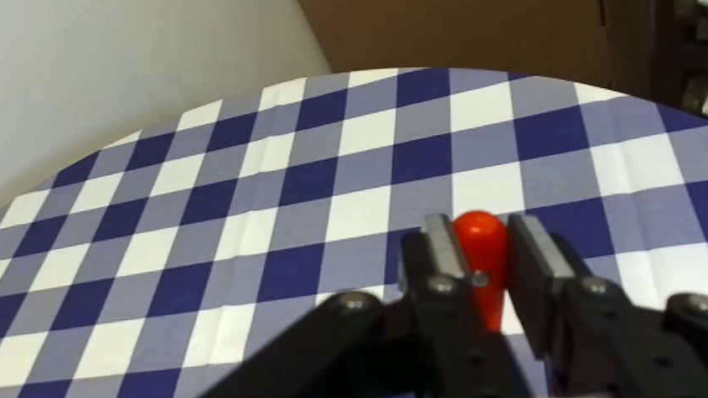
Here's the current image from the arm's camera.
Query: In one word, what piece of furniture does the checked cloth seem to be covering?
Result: Table
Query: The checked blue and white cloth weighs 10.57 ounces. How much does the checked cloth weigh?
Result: The checked cloth weighs 10.57 ounces.
Query: I'm wondering how far the spot at (485, 255) is from point (322, 22).
Result: 103.7 cm
Query: The spot at (485, 255) — depth?
Result: 16.4 cm
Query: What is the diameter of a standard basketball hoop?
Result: 18 inches, about 46 cm
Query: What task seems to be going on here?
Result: Picking up or moving a red object
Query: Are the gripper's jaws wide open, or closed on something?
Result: The jaws are closed on a red object.
